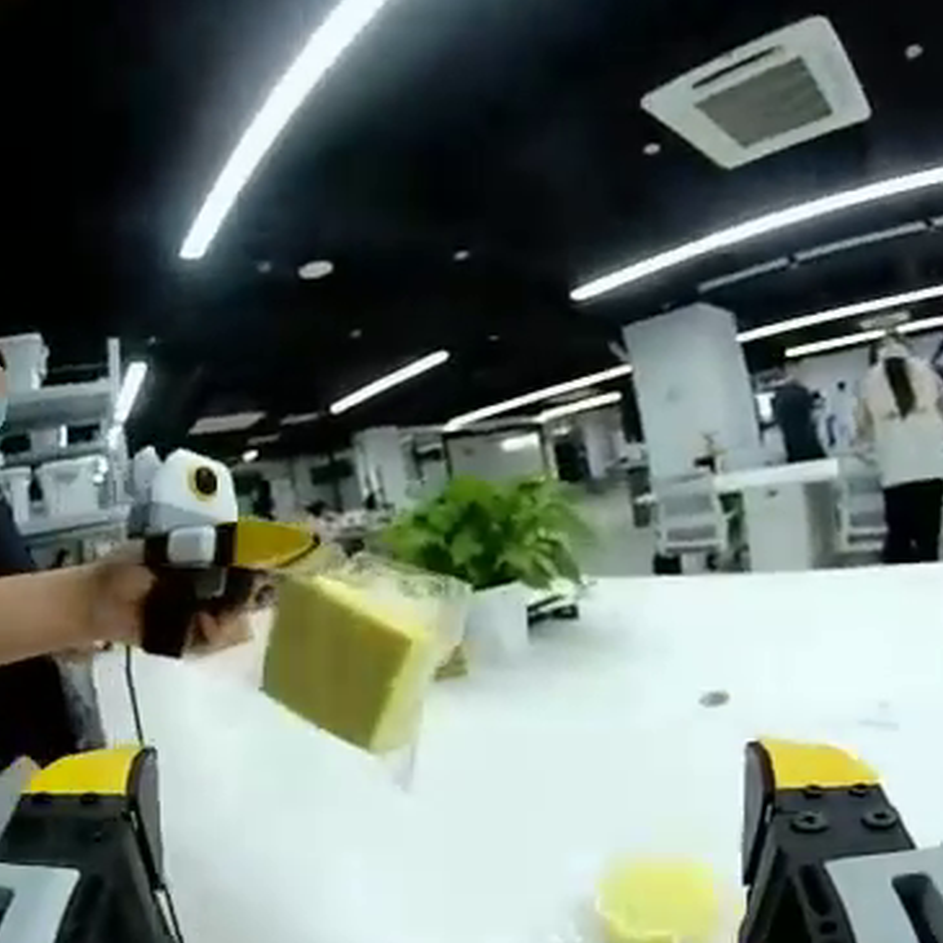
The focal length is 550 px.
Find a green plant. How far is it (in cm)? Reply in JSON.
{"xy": [481, 533], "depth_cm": 87.7}
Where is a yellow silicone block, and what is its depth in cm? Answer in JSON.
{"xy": [344, 649], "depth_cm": 25.3}
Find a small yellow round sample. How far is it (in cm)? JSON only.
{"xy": [660, 902], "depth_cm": 25.0}
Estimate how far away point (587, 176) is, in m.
2.82
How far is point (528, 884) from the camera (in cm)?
34.6
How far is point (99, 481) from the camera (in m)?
2.13
